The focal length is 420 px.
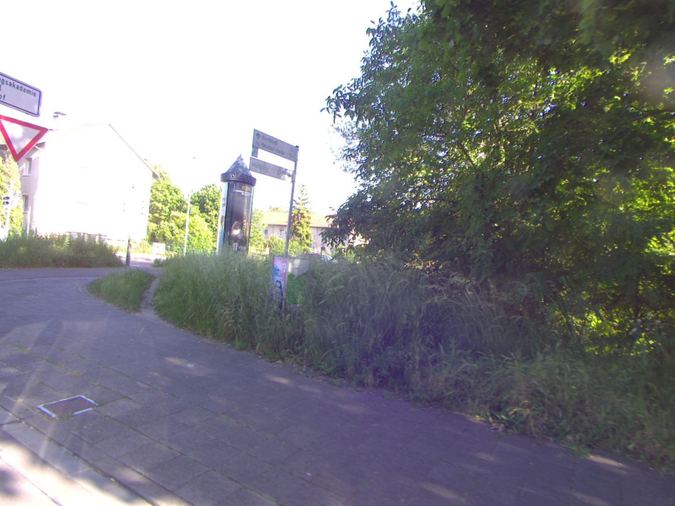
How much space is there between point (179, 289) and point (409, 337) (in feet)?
14.5

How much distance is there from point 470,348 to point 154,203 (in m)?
60.3

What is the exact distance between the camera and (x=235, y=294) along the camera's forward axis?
22.3 feet

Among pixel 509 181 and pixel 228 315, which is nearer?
pixel 228 315

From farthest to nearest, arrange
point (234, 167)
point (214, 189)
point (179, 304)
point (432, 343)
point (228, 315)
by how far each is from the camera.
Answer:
point (214, 189)
point (234, 167)
point (179, 304)
point (228, 315)
point (432, 343)

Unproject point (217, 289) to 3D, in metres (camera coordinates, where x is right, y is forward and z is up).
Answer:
(-1.95, 6.77, -0.57)

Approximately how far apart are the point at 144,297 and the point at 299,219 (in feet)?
166

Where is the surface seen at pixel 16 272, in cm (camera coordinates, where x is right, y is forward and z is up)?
(-802, 1057, -48)

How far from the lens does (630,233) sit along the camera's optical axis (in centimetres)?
567

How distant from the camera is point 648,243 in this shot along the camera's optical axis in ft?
17.4

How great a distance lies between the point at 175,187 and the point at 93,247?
169 ft

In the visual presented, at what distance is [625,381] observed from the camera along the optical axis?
4308 millimetres

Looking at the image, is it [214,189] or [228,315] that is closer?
[228,315]

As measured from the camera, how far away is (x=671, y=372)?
4655 mm

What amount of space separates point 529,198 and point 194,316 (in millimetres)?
5413

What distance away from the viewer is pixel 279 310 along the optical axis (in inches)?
240

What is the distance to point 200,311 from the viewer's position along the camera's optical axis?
22.5 ft

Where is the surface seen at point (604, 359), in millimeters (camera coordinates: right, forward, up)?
(3219, 4921, -1231)

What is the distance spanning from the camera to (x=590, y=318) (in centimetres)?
580

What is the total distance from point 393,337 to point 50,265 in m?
11.2

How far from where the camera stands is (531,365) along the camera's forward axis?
17.5ft

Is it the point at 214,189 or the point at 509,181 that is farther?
the point at 214,189

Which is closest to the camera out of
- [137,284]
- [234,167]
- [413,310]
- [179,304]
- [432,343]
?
[432,343]
